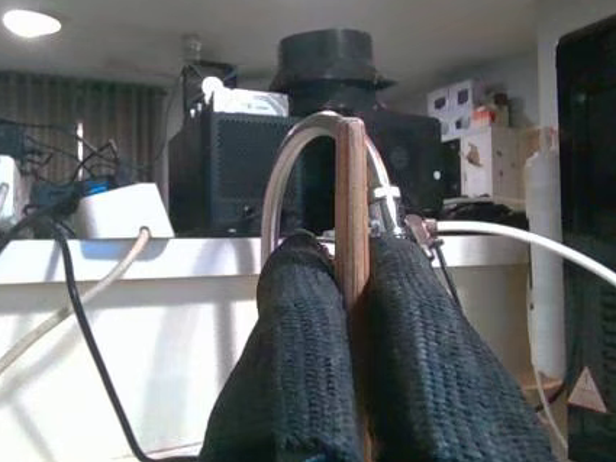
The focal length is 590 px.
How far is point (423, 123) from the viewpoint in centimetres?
74.5

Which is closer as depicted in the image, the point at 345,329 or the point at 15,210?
the point at 345,329

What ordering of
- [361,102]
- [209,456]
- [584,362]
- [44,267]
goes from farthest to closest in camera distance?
[361,102], [584,362], [44,267], [209,456]

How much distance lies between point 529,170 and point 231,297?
0.33 meters

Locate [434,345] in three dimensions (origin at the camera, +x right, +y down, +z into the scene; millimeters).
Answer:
(14, 13, 65)

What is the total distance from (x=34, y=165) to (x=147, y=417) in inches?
9.98

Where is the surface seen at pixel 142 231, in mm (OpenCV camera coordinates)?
(-135, 1, 477)

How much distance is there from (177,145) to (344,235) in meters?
0.69

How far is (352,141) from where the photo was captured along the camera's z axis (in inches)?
3.19

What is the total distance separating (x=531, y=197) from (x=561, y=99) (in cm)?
10.2

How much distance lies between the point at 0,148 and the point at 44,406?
0.23 metres

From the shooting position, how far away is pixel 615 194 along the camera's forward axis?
1.689 feet

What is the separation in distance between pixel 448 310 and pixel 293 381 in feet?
0.07

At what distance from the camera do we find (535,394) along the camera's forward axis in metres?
0.69

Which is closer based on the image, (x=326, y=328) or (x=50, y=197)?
(x=326, y=328)

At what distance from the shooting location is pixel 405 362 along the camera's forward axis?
0.212 feet

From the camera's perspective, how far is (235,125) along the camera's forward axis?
0.67 meters

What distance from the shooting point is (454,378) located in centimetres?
6.2

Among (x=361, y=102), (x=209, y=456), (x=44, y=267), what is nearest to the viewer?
(x=209, y=456)

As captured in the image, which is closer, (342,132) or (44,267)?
(342,132)

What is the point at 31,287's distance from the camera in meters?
0.48

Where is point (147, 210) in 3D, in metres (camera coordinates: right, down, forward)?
(-0.134, -0.016, 0.485)

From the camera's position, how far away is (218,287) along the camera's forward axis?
0.57 metres
